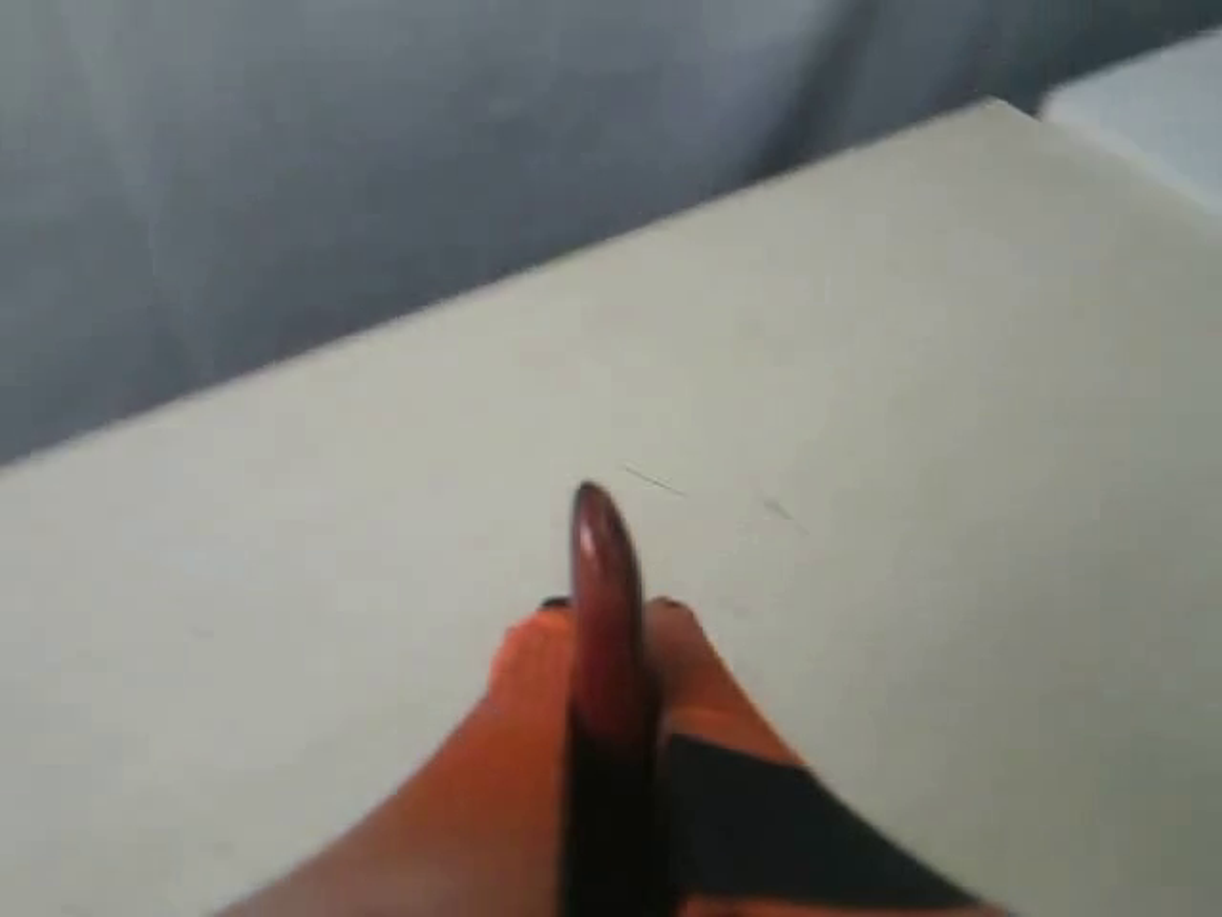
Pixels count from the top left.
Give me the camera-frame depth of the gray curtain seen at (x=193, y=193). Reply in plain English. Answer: I'd estimate 475 mm.
